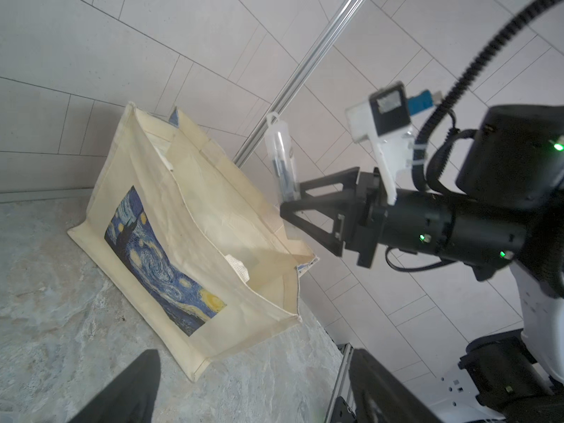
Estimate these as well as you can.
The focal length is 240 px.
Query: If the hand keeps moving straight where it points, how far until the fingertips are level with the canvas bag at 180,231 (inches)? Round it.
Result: 8 in from the fingertips.
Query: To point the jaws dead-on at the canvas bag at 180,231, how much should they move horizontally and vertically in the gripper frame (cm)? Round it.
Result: The sideways and vertical offset from the gripper's axis to the canvas bag at 180,231 is 10 cm to the left and 6 cm down.
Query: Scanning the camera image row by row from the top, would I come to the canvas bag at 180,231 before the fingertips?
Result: Yes.
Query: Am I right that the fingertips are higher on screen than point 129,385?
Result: Yes.
